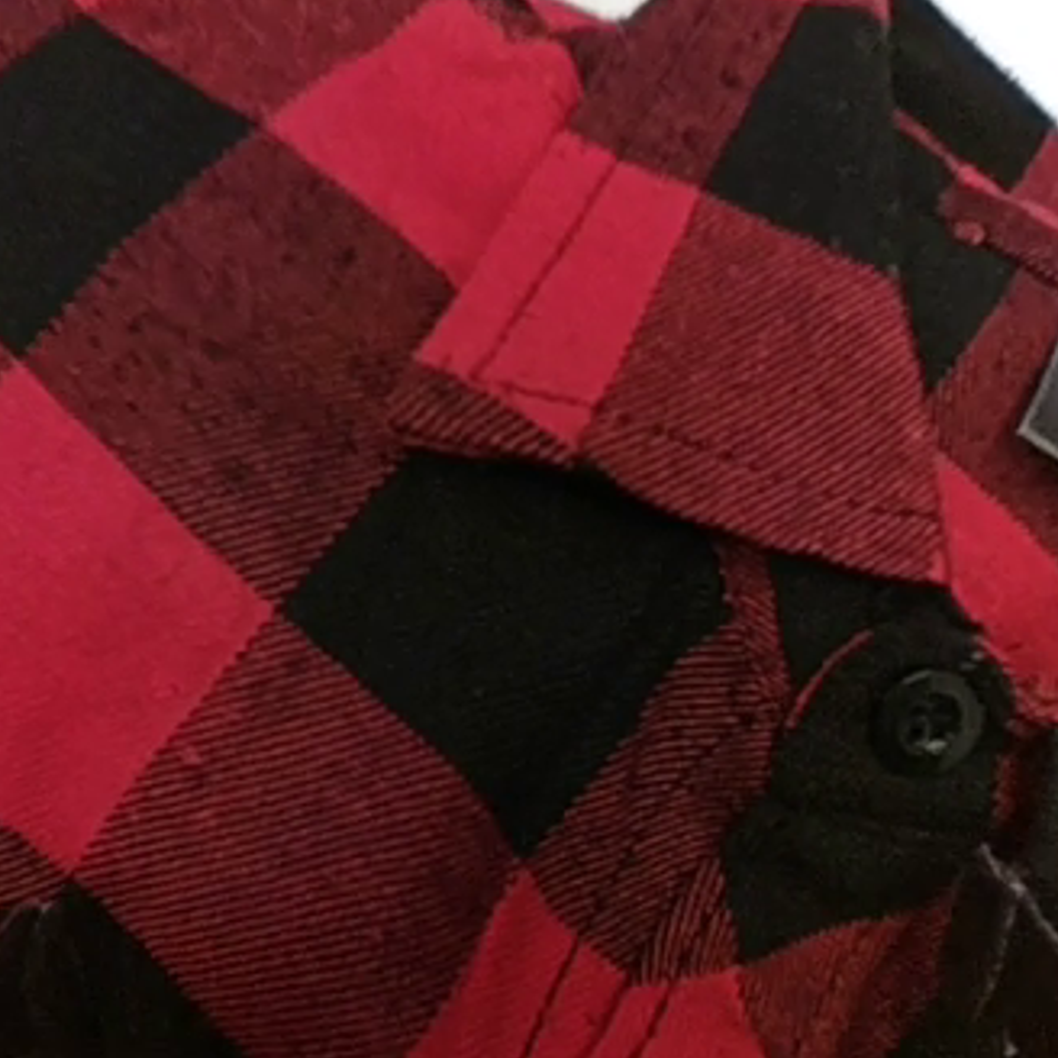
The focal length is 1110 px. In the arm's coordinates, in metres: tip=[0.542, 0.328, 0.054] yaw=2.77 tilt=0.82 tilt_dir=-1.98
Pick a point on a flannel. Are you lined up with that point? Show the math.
Flannel: pixel (353, 475)
Where the gripper would land if lowered vertically: (497, 970)
Gap right in the picture: about -0.013 m
Gap up in the picture: about 0.048 m
Picture right, in the arm's axes = (cos(yaw), sin(yaw)) = (cos(2.77), sin(2.77)) = (-0.932, 0.363)
Picture up, in the arm's axes = (-sin(yaw), cos(yaw)) = (-0.363, -0.932)
Move = gap right * picture right + gap up * picture up = -0.013 * (-0.932, 0.363) + 0.048 * (-0.363, -0.932) = (-0.005, -0.049) m
New position = tip + move = (0.542, 0.328) + (-0.005, -0.049) = (0.537, 0.279) m
Distance to move = sqrt((-0.005)^2 + (-0.049)^2) = 0.049 m
Lined up (within 0.02 m)? 0.049 >= 0.02, so no
